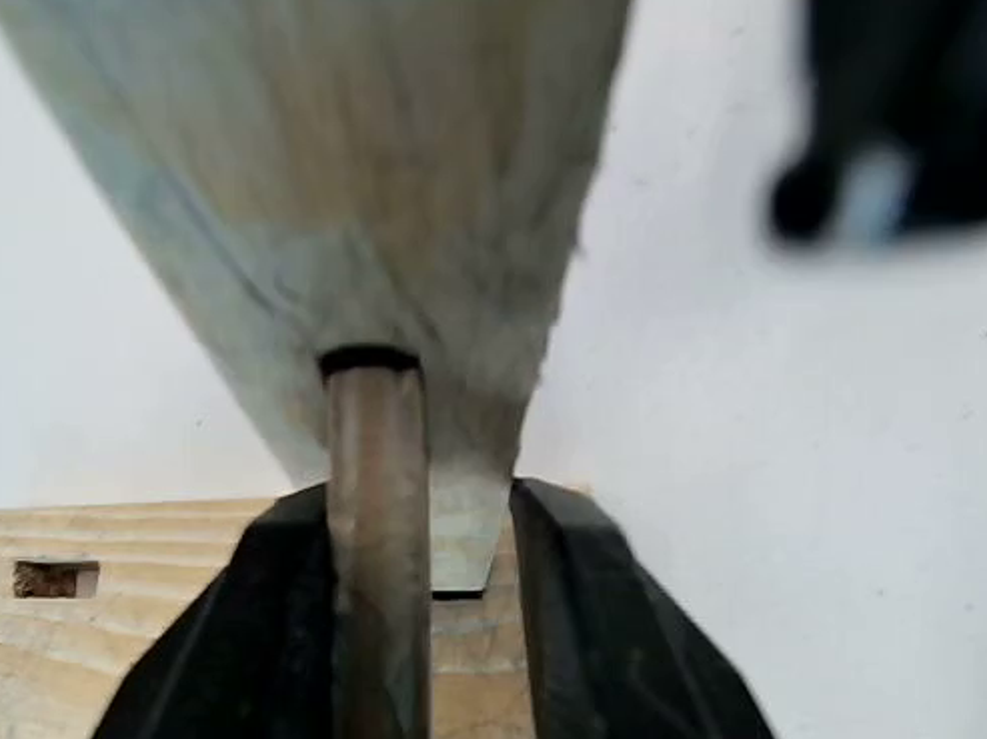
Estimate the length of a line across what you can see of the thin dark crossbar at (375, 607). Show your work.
Actual span ≈ 1.1 cm
Endpoints: (335, 608), (429, 607)
Apparent span = √((429 − 335)² + (608 − 607)²) = 94 px
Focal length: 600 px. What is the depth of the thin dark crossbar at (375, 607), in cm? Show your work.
Distance = focal length × actual span / apparent span = 600 × 1.1 / 94 = 7.0 cm
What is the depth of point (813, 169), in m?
0.191
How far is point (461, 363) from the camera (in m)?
0.077
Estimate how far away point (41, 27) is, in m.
0.047
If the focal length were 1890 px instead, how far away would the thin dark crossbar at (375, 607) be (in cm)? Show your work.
Distance = focal length × actual span / apparent span = 1890 × 1.1 / 94 = 22.1 cm
